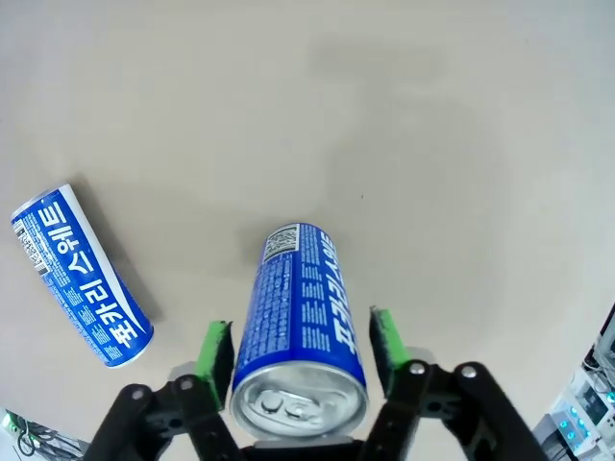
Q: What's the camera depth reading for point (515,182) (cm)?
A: 21
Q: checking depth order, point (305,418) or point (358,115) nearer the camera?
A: point (305,418)
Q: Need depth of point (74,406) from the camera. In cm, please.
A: 30
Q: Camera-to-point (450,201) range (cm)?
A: 22
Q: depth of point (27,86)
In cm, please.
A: 17
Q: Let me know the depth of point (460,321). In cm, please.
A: 26
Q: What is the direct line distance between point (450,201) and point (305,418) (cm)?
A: 17
